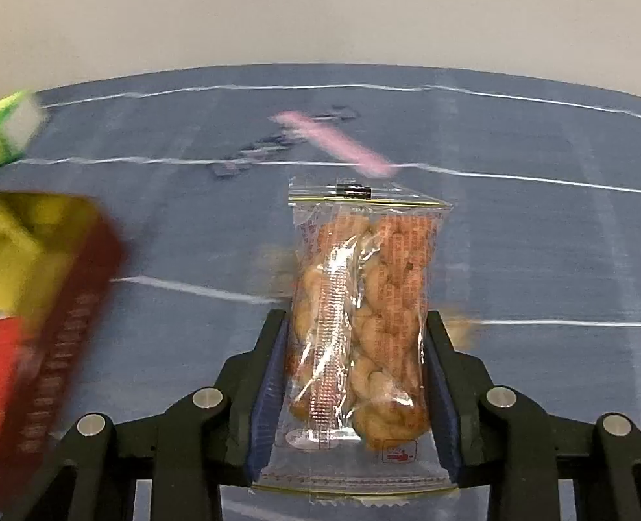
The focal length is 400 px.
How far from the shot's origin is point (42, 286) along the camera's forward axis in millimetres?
278

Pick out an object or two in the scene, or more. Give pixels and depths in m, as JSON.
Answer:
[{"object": "desk", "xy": [616, 233], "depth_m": 0.239}]

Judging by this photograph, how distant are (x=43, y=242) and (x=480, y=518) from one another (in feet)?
1.28

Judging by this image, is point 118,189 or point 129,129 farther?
point 129,129

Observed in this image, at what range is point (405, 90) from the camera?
365 millimetres

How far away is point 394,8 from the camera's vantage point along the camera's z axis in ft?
1.15

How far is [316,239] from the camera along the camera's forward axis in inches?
4.72

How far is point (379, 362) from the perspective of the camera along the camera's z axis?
0.10m

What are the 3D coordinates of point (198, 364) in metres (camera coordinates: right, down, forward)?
(-0.074, 0.064, 0.229)

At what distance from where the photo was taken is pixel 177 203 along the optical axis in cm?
31.3

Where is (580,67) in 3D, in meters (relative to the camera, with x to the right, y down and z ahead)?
(0.287, -0.209, 0.336)

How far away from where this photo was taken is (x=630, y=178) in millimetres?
266

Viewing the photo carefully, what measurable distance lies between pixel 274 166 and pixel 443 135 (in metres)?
0.15

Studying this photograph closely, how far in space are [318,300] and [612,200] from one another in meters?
0.28

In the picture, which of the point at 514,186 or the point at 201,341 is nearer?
the point at 201,341

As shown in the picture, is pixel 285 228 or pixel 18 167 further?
pixel 18 167

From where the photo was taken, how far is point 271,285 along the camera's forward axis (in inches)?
10.08

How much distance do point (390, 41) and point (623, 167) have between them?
27.3cm
